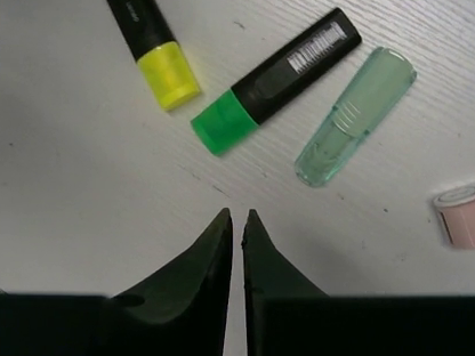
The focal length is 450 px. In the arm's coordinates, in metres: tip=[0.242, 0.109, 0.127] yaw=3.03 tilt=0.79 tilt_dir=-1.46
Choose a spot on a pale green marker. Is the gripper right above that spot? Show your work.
Pale green marker: at (387, 74)
Where the gripper would land: (291, 174)
Error right in the picture ≈ 0.052 m
Error up in the picture ≈ 0.056 m
Picture right, in the arm's axes = (cos(yaw), sin(yaw)) = (cos(3.03), sin(3.03)) = (-0.994, 0.111)
Picture up, in the arm's axes = (-sin(yaw), cos(yaw)) = (-0.111, -0.994)
Move = error right × picture right + error up × picture up = 0.052 × (-0.994, 0.111) + 0.056 × (-0.111, -0.994) = (-0.058, -0.050) m
New position = tip + move = (0.242, 0.109) + (-0.058, -0.050) = (0.184, 0.059) m
Length of the move = √((-0.058)² + (-0.050)²) = 0.077 m
Lined up (within 0.02 m)? 0.077 ≥ 0.02, so no
